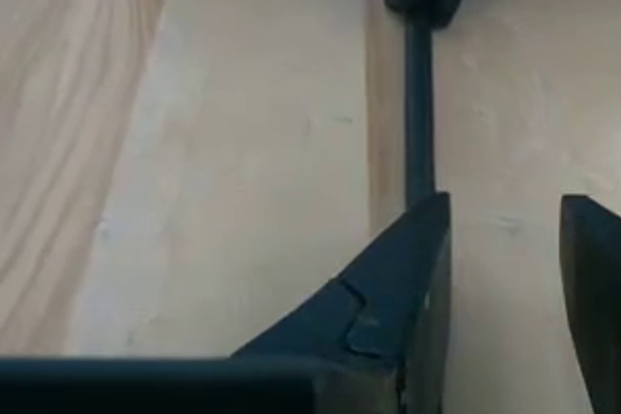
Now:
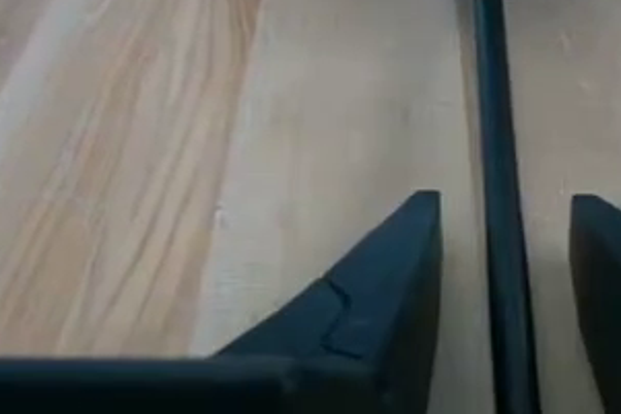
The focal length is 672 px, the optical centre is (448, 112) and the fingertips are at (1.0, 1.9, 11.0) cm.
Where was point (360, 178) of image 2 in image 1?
[257, 194]
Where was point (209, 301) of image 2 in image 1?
[83, 319]
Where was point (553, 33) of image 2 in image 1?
[457, 56]
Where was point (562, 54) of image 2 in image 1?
[463, 77]
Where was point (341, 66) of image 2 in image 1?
[244, 79]
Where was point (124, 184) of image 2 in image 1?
out of view
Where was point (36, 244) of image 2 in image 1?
out of view
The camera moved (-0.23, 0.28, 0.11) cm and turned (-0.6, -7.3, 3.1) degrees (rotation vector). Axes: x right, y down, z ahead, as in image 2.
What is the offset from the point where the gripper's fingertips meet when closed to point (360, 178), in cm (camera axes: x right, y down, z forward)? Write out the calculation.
Same point in image 1: (257, 194)
Lens distortion: small
With the camera's turn undone = (257, 194) rotated by (0.6, 7.3, -3.1) degrees = (351, 192)
Shift in y = 192 - 178 = 14 px
Pixels from centre = 192 - 112 = 80 px
Depth = (focal length · move down - pixels from centre · move ahead) / shift = (672 · 0.28 - 80 · 0.11) / 14 = (188.16 - 8.8) / 14 = 179.36 / 14 = 12.8 cm
Right of the camera = (x - centre x) · depth / focal length = (360 - 448) · 12.8 / 672 = -1.7 cm
Down from the camera = (y - centre y) · depth / focal length = (178 - 112) · 12.8 / 672 = 1.3 cm
Offset = (right, down, depth) - fingertips = (-1.7, 1.3, 12.8) - (1.0, 1.9, 11.0) = (-2.7, -0.6, 1.8) cm
Between the fingers? no
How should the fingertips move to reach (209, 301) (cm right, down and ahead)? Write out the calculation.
Same point in image 1: (83, 319)
Lens distortion: small, but the shift is too small to rely on once the turn is undone
Depth by eye ≈ 10.1 cm
Right of the camera = (x - centre x) · depth / focal length = (209 - 448) · 10.1 / 672 = -3.6 cm
Down from the camera = (y - centre y) · depth / focal length = (301 - 112) · 10.1 / 672 = 2.8 cm
Offset = (right, down, depth) - fingertips = (-3.6, 2.8, 10.1) - (1.0, 1.9, 11.0) = (-4.6, 0.9, -0.9) cm
Between the fingers? maybe
